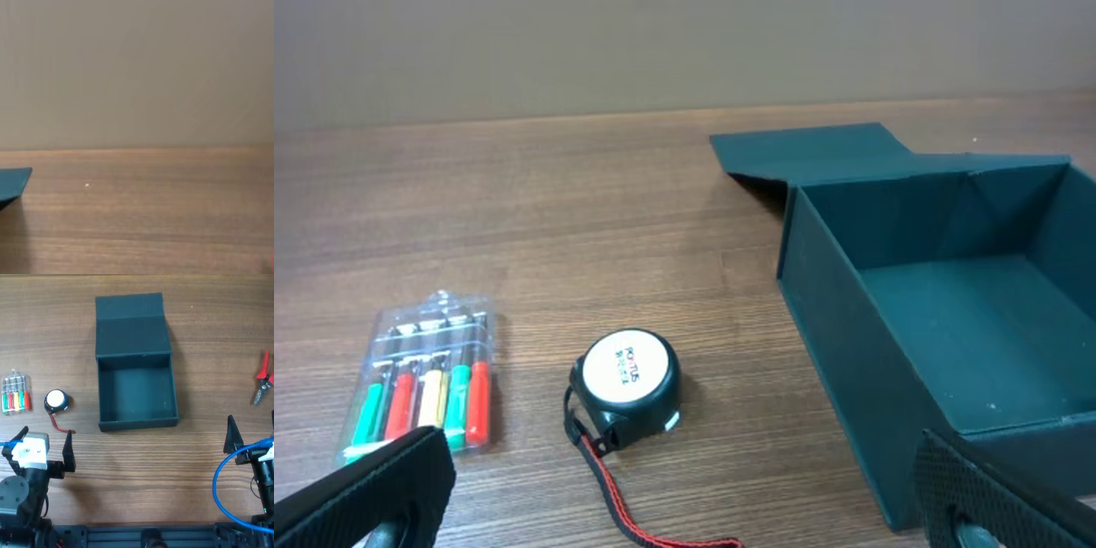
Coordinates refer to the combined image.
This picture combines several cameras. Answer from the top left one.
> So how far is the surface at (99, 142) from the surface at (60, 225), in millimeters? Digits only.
213
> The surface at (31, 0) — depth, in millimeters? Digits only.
547
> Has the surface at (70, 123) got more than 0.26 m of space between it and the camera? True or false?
True
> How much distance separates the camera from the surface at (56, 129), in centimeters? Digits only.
62.9
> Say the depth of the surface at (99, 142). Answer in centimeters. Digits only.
63.8
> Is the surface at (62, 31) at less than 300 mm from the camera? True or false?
False
